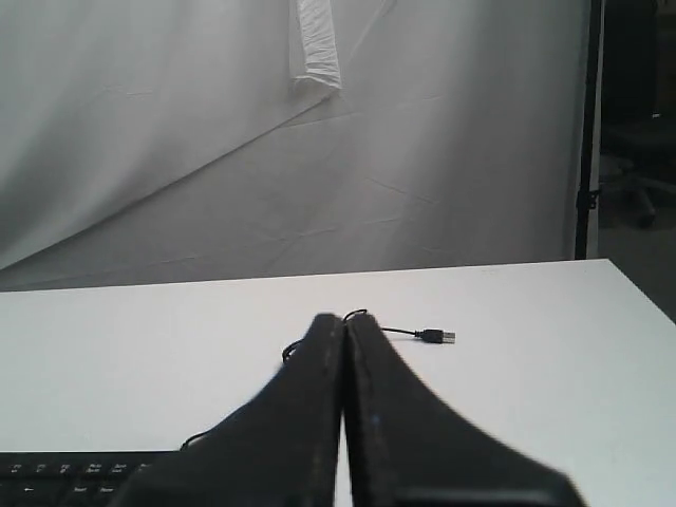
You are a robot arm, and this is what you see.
Measured left/right from the fingertips, the keyboard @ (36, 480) sits 20 centimeters to the left.
The keyboard has a depth from the camera of 35 centimeters.
As shown by the wrist cam, the gripper reaches the keyboard in aim by moving down.
